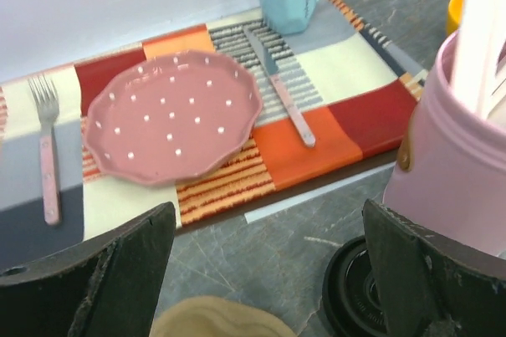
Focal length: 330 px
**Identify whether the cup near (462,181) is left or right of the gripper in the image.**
right

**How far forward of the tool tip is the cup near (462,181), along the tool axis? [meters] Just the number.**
0.030

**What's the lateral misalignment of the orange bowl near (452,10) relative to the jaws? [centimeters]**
right: 20.7

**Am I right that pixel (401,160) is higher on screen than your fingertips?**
yes

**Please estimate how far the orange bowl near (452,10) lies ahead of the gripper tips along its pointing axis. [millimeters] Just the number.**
292

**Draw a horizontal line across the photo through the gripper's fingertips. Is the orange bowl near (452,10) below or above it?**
above

